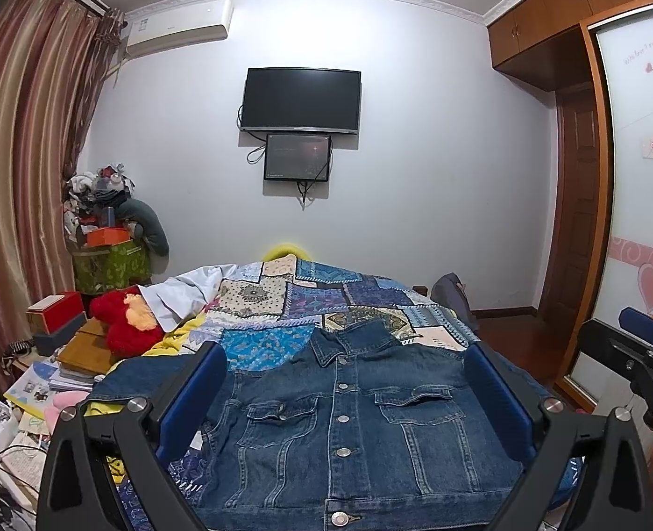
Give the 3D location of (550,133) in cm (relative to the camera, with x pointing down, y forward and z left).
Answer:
(-117.3, 175.2, -195.2)

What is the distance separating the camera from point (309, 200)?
1.820m

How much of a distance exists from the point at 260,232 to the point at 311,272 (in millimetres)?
865

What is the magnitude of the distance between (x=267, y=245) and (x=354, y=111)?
3.414 ft

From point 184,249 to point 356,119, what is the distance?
144.6cm

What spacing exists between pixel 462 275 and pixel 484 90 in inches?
58.59

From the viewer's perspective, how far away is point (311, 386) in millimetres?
525

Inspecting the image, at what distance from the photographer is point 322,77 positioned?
156.0cm

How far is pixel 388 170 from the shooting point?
179.3cm

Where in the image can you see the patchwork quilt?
(326, 298)

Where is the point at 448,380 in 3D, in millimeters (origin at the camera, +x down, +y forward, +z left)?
(226, 491, -234)

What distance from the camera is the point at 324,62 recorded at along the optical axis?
1582 mm

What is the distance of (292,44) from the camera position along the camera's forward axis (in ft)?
5.025

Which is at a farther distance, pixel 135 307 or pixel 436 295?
pixel 436 295

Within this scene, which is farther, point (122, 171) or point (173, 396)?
point (122, 171)

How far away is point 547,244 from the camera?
6.411 ft

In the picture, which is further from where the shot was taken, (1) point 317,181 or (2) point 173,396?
(1) point 317,181

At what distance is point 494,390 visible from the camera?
0.261 feet
